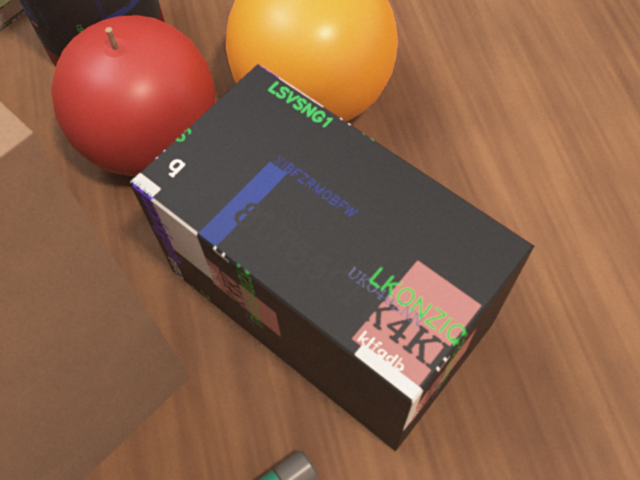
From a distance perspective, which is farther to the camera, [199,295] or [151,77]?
[199,295]

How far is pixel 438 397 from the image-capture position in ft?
0.952

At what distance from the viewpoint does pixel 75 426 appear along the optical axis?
24.4 cm

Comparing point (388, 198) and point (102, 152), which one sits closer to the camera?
point (388, 198)

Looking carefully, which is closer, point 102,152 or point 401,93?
point 102,152

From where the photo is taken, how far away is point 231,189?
247 millimetres

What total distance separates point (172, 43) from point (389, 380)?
16.6cm

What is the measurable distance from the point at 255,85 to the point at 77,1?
0.105 metres

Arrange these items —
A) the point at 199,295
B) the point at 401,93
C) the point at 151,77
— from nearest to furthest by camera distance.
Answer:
the point at 151,77, the point at 199,295, the point at 401,93

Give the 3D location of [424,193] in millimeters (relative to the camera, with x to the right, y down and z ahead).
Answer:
(34, -15, 245)

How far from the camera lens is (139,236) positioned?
0.325 m

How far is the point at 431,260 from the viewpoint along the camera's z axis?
0.768ft

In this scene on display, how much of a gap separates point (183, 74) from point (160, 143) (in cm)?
2.9

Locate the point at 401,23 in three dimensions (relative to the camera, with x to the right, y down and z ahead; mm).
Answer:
(41, -110, 376)

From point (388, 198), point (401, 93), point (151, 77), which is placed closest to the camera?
point (388, 198)

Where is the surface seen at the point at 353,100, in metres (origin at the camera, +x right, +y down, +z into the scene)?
(0.014, -0.058, 0.310)

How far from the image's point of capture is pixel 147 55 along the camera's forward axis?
0.292 m

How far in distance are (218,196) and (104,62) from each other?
3.38 inches

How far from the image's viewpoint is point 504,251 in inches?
9.25

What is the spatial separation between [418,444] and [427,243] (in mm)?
89

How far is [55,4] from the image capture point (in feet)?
1.038

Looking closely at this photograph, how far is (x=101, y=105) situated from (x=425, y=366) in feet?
0.532

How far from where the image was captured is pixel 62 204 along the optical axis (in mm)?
165
